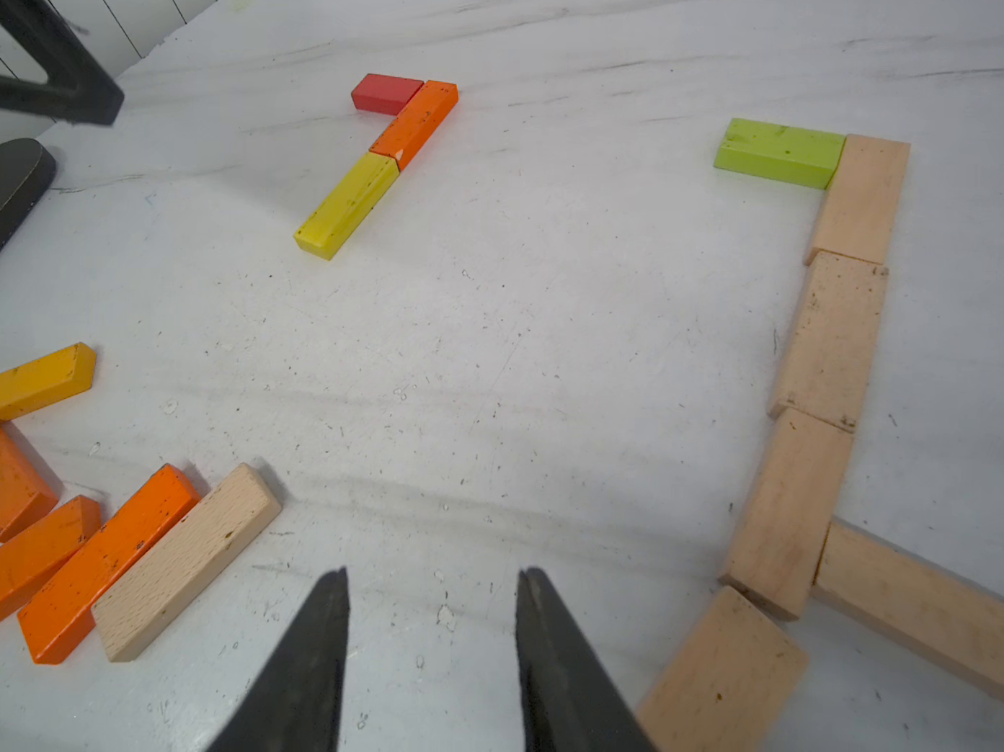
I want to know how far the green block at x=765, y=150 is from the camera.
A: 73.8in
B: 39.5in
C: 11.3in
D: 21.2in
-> C
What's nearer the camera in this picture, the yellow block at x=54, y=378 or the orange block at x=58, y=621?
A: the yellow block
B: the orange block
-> B
